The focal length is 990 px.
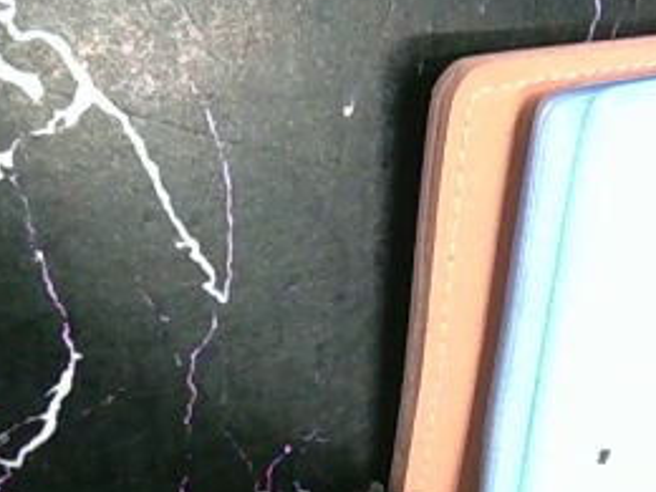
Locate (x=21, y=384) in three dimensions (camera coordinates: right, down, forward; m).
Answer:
(-0.033, 0.015, 0.109)

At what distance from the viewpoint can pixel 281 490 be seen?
135mm

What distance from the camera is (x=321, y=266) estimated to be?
0.125 meters

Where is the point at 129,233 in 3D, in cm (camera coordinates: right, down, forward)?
(-2.1, -0.1, 10.9)

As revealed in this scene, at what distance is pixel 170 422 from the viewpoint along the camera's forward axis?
121mm

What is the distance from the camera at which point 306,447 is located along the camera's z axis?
0.135 meters

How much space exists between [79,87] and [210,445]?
0.049 meters

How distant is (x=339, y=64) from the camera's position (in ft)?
0.379

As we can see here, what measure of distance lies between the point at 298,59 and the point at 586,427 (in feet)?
0.252

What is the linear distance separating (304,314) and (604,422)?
5.9 centimetres

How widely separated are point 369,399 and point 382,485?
0.017m

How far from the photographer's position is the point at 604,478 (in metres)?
0.161

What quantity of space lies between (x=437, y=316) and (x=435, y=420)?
0.054 feet

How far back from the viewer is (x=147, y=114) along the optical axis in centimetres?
10.6

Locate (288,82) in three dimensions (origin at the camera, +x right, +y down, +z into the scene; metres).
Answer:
(-0.004, -0.018, 0.113)

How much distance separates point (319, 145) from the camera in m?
0.118

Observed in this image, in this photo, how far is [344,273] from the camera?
0.127 metres
